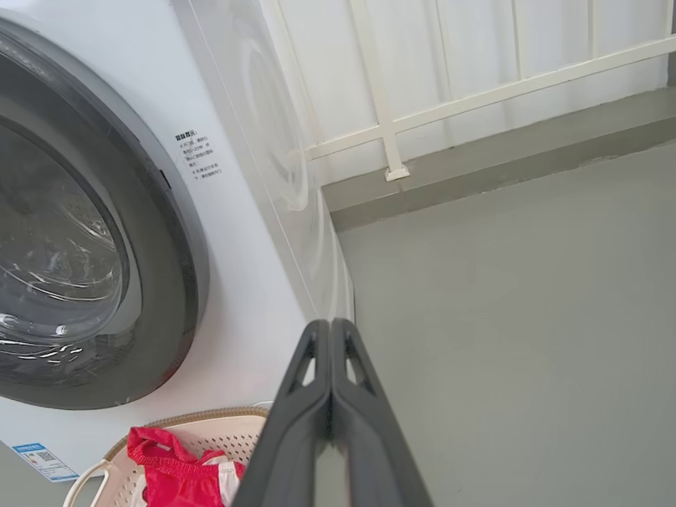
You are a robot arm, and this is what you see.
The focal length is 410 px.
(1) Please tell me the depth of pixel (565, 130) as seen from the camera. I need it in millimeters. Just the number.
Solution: 1289
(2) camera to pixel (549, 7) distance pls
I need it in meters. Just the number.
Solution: 1.256
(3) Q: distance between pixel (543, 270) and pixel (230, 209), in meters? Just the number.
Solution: 0.693
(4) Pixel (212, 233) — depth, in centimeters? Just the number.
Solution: 44.3
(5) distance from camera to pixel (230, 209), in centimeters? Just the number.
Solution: 43.2
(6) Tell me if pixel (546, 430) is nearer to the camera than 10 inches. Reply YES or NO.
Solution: NO
